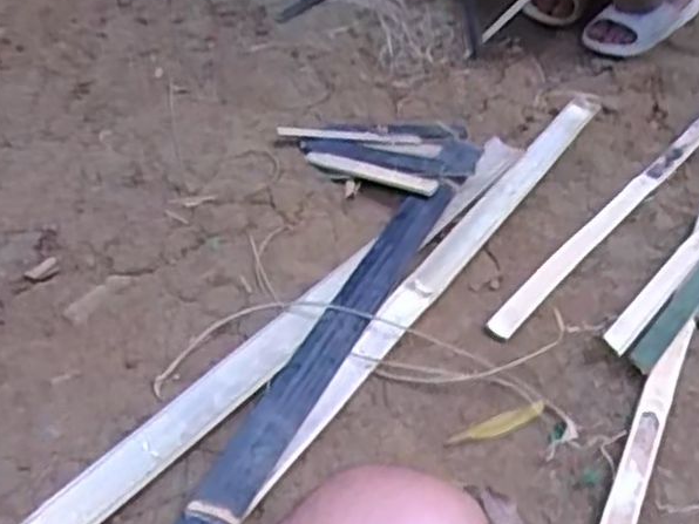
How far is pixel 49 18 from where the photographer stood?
4.640ft

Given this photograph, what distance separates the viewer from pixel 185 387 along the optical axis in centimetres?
97.5

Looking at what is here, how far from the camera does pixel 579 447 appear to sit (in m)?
0.931

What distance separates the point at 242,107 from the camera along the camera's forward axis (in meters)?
1.331

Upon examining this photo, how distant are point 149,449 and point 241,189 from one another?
1.332 ft

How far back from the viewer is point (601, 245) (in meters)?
1.138

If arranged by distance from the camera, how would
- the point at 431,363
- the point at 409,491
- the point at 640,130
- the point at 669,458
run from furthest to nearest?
the point at 640,130, the point at 431,363, the point at 669,458, the point at 409,491

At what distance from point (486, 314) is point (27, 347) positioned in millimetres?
536

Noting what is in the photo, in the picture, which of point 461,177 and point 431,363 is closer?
point 431,363

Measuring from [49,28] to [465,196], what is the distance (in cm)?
74.1

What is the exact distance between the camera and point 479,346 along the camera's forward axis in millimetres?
1024

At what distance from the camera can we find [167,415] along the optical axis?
936 millimetres

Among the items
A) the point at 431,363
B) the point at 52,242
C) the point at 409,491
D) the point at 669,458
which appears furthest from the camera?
the point at 52,242

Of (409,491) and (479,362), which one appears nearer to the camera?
(409,491)

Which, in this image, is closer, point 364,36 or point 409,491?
point 409,491

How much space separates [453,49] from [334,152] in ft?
1.145

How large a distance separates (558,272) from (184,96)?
2.028 ft

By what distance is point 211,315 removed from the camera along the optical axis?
1.050m

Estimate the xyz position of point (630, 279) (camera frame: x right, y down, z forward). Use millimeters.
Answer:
(359, 23, 1093)

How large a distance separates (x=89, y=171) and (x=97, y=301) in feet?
0.703

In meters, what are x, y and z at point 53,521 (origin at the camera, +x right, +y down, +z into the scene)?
(-0.277, 0.244, 0.848)

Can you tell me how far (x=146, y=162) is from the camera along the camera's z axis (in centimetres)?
122.9

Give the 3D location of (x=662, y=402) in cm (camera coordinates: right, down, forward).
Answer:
(34.5, 15.6, 94.4)
